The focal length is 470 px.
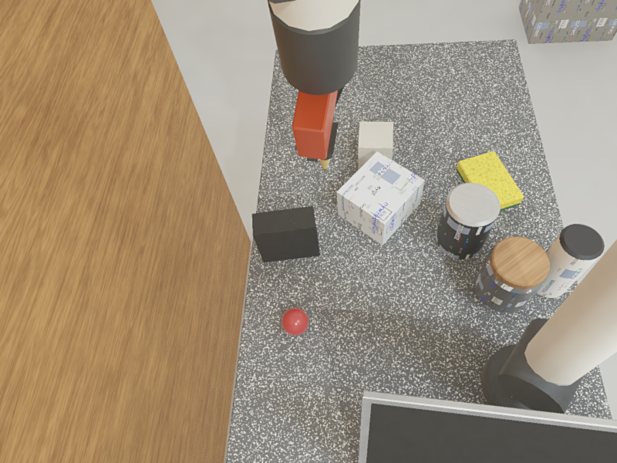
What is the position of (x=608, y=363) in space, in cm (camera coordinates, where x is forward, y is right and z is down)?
(149.3, 95.3, 42.0)

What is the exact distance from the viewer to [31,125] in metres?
0.599

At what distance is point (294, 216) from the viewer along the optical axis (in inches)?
27.50

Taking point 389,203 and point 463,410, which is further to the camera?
point 389,203

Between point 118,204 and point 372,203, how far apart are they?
43.9cm

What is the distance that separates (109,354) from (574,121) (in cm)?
199.9

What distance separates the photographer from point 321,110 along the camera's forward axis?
1.174 ft

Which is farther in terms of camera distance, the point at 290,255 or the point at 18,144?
the point at 290,255

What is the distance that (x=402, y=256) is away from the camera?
0.753 meters

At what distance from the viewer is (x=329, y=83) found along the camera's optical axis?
1.132 ft

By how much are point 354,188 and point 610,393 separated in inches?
49.11

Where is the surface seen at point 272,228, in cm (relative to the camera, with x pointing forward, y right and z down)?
(69.1, -5.3, -0.4)

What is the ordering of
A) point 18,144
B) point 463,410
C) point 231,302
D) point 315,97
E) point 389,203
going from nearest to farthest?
1. point 315,97
2. point 463,410
3. point 18,144
4. point 389,203
5. point 231,302

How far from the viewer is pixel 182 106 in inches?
44.04

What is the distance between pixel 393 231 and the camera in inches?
30.26

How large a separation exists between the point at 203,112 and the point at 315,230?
5.536 feet

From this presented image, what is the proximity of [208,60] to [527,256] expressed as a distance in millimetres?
2129

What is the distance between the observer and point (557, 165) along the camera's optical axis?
188.1 centimetres

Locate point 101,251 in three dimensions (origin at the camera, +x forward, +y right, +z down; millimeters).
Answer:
(762, -335, 33)

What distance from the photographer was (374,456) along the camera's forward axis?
546mm

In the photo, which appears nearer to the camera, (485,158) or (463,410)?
(463,410)

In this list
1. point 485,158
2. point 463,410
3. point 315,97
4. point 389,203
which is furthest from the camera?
point 485,158

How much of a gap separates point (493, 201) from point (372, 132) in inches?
9.80
